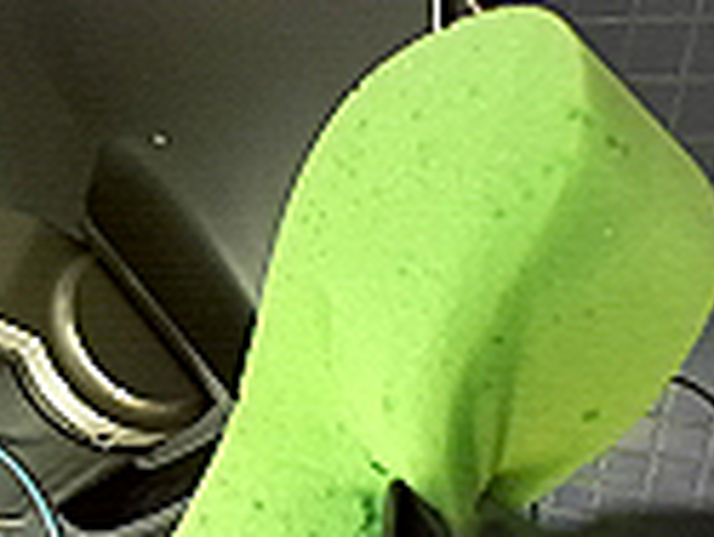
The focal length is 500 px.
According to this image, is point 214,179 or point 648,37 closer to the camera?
point 214,179

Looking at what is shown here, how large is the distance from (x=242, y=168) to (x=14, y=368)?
160mm

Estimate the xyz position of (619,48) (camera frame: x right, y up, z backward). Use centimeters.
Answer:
(24.5, 20.6, -47.5)

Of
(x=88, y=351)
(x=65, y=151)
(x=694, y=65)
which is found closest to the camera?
(x=88, y=351)

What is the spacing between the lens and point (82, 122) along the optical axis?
32.4 cm

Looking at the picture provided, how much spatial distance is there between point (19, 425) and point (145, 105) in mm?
195

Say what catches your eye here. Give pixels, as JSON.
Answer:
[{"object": "sponge", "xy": [488, 288]}]

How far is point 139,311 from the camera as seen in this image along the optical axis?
0.28 metres

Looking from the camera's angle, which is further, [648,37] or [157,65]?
[648,37]

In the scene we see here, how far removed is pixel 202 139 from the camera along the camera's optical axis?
290mm

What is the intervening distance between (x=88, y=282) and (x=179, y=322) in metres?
0.05

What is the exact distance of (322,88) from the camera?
0.26 metres

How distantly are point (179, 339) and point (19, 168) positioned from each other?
220 millimetres

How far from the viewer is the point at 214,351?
288 mm

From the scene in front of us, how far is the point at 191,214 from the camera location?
29.8 centimetres

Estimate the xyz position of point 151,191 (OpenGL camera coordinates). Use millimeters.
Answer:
(-124, 46, -297)

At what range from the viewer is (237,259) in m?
0.30

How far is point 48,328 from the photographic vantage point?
0.25m
